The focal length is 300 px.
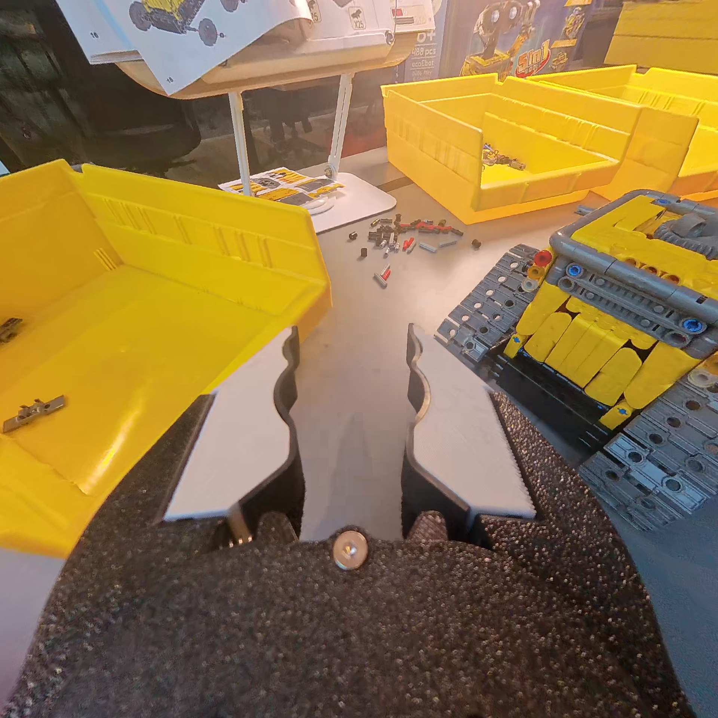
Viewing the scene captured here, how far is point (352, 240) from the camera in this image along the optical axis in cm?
37.6

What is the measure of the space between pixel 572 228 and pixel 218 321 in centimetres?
27.5

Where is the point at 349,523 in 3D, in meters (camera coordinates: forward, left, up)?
(0.172, 0.005, -0.094)

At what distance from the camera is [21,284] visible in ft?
0.922

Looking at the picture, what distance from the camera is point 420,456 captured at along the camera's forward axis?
0.241 ft

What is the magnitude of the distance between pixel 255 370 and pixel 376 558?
0.071m

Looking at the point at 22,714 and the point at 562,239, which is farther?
the point at 562,239

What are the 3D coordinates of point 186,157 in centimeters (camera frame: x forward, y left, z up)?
(231.4, 132.6, 154.4)

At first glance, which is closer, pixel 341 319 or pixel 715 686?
pixel 715 686

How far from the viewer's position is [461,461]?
72 millimetres

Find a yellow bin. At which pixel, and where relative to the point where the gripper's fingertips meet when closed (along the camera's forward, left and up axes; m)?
(155, 310), offset (0.142, 0.199, 0.033)

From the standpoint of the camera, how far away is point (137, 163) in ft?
5.265

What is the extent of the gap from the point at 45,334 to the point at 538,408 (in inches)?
16.34

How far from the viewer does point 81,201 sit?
0.301 meters

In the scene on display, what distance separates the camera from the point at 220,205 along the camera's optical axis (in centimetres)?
23.2

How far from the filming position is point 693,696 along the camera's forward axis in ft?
0.413

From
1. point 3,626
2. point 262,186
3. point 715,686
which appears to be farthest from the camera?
point 262,186

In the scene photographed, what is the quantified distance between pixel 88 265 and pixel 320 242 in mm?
251
